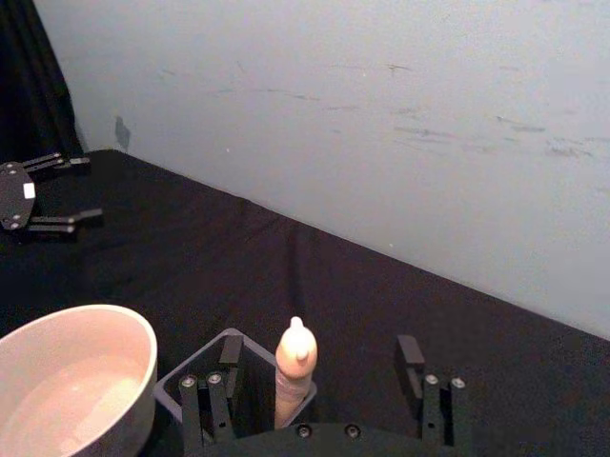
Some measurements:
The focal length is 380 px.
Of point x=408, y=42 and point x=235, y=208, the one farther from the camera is point x=235, y=208.
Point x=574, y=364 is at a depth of 32.2 cm.
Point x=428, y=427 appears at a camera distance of 11.6 cm.
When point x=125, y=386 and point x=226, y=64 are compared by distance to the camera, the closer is point x=125, y=386.
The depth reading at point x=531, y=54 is 29.6 cm.
